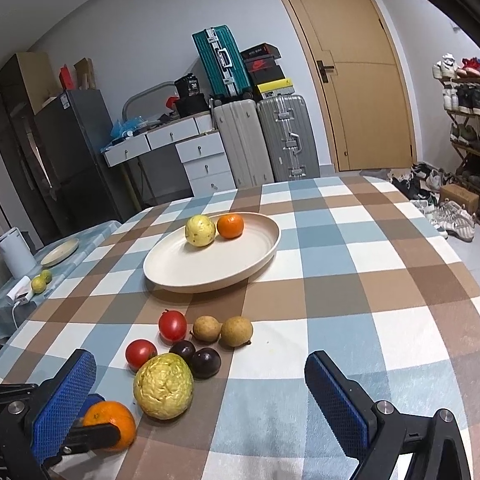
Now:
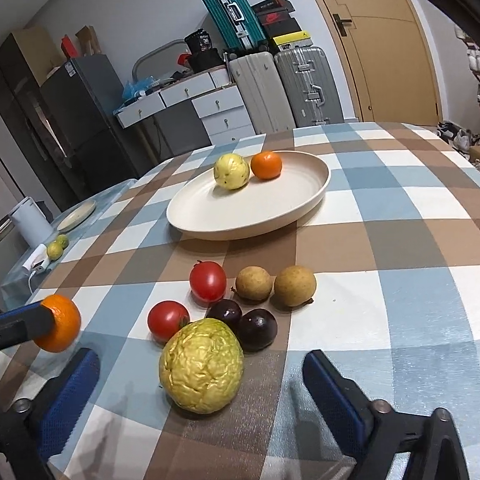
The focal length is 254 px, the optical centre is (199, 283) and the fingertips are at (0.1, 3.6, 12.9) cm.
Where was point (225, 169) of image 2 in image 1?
[194, 229]
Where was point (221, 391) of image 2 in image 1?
[175, 402]
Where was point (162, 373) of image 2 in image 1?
[135, 389]
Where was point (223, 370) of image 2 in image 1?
[176, 387]
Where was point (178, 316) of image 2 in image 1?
[149, 351]
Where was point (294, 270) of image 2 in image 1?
[235, 320]
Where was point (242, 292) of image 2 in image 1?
[197, 335]
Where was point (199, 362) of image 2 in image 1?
[160, 380]
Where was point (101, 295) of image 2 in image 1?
[86, 332]
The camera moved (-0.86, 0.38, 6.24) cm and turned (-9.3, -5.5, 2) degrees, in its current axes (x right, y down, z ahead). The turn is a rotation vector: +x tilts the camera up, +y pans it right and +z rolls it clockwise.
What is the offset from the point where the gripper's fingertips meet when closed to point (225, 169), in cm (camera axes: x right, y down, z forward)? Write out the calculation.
Same point in image 1: (194, 229)
Lens distortion: too large to triangulate
Estimated depth ≈ 30.8 cm
Right of the camera ≈ 3.4 cm
Down from the camera ≈ -14.9 cm
From the fingertips = (right, down, depth) - fingertips = (3.4, -14.9, 30.8) - (0.1, 3.6, 12.9) = (3.3, -18.5, 17.9) cm
Is that point where the fingertips would close? no
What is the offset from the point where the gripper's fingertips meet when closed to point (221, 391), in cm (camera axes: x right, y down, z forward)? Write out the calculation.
Same point in image 1: (175, 402)
Lens distortion: too large to triangulate
Estimated depth ≈ 11.6 cm
Right of the camera ≈ 1.1 cm
Down from the camera ≈ 5.3 cm
From the fingertips = (right, down, depth) - fingertips = (1.1, 5.3, 11.6) - (0.1, 3.6, 12.9) = (1.0, 1.7, -1.3) cm
Is that point where the fingertips would close? maybe
